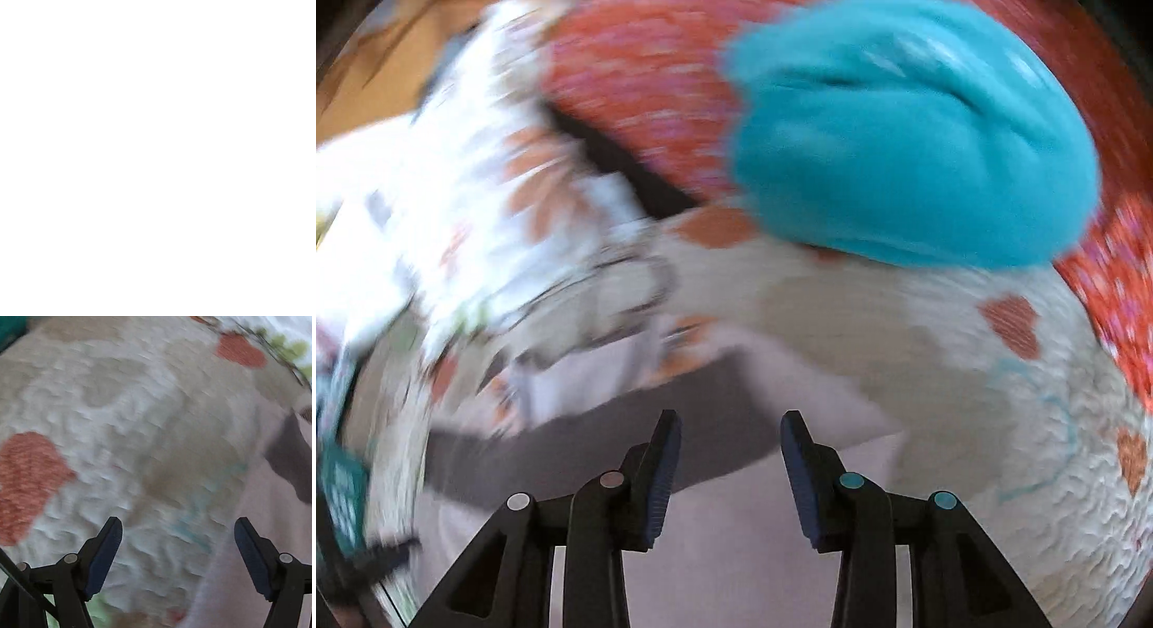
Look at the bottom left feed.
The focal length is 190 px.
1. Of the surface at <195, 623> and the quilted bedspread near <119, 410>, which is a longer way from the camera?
The quilted bedspread near <119, 410>
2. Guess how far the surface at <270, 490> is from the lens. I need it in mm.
About 162 mm
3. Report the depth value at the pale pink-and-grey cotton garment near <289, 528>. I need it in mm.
About 151 mm
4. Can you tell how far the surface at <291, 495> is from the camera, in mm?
About 164 mm
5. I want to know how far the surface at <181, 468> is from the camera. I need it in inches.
About 6.0 in
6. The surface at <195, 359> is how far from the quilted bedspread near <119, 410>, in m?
About 0.120 m
